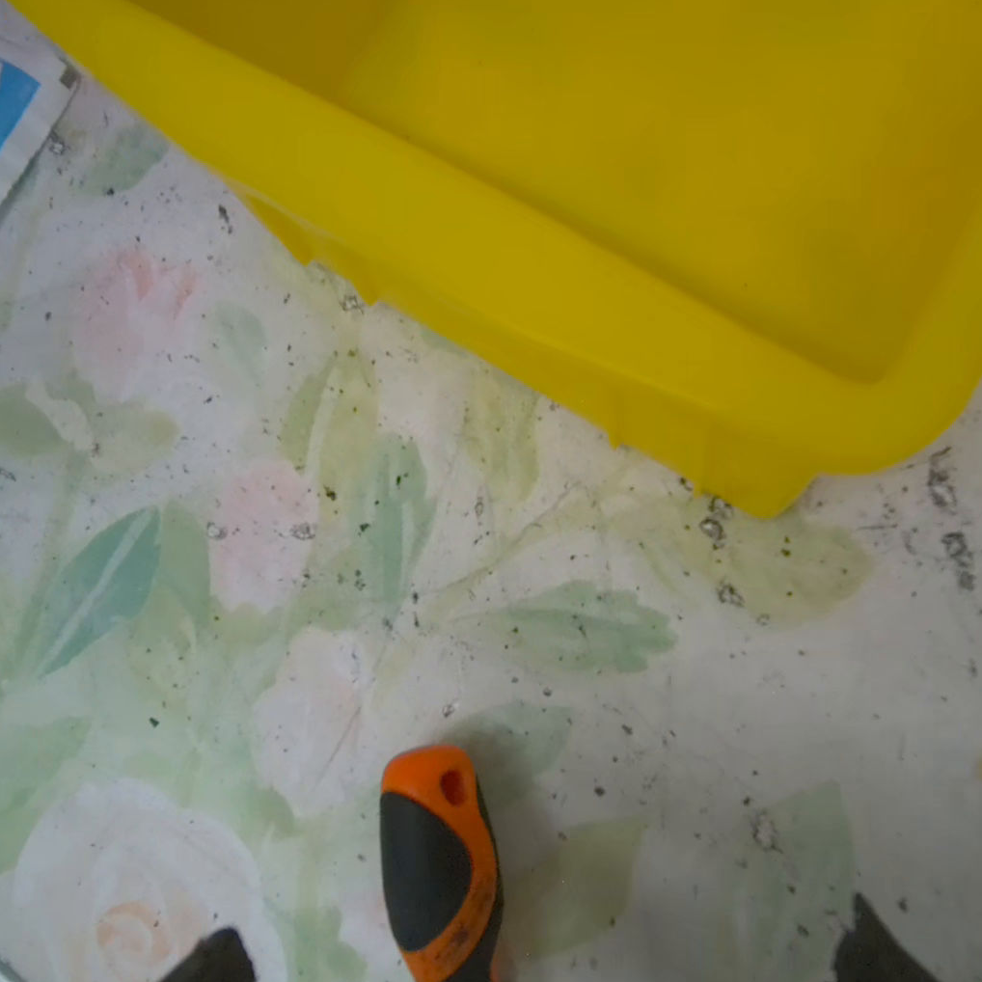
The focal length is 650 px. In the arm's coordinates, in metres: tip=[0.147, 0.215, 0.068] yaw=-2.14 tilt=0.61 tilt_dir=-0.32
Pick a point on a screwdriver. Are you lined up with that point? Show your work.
Screwdriver: at (443, 887)
Where the gripper would land if lowered vertically: (584, 846)
Gap right in the picture ~ -0.026 m
Gap up in the picture ~ -0.002 m
Picture right, in the arm's axes = (cos(yaw), sin(yaw)) = (cos(-2.14), sin(-2.14)) = (-0.539, -0.842)
Picture up, in the arm's axes = (-sin(yaw), cos(yaw)) = (0.842, -0.539)
Move = gap right * picture right + gap up * picture up = -0.026 * (-0.539, -0.842) + (-0.002) * (0.842, -0.539) = (0.012, 0.023) m
New position = tip + move = (0.147, 0.215) + (0.012, 0.023) = (0.159, 0.238) m
Distance to move = sqrt(0.012**2 + 0.023**2) = 0.026 m
Lined up (within 0.02 m)? 0.026 >= 0.02, so no
